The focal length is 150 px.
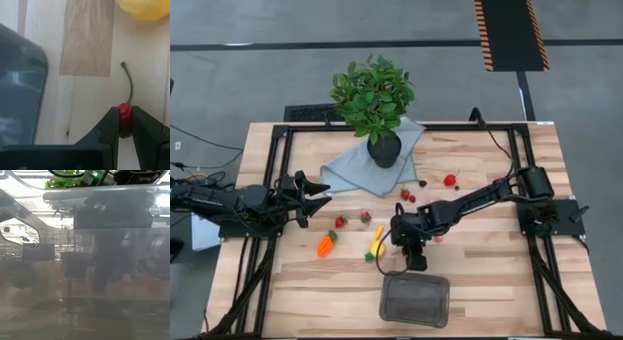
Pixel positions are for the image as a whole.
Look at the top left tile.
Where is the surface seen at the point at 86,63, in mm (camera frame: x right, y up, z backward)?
(2, 18, -130)

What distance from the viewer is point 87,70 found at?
0.129 m

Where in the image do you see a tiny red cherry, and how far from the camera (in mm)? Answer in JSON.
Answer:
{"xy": [124, 114], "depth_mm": 98}

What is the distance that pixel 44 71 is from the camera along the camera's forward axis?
0.475 feet

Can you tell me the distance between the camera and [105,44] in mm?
124

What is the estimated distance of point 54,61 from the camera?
0.472 ft

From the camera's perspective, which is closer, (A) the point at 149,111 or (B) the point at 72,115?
(A) the point at 149,111

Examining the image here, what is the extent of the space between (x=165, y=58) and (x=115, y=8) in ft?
0.188

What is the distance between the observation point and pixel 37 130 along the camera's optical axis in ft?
0.481

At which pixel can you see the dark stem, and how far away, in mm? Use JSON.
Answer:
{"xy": [131, 88], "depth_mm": 112}

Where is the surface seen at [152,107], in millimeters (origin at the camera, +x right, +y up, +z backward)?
(49, -16, -105)

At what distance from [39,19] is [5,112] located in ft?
0.322

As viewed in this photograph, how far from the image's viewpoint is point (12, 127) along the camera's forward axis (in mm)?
162

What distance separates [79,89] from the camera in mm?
131

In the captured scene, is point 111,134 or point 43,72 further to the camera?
point 43,72

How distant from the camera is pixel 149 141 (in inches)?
2.57

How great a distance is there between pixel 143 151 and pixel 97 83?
65 millimetres

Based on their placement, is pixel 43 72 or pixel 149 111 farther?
pixel 43 72

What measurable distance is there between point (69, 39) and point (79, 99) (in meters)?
0.054
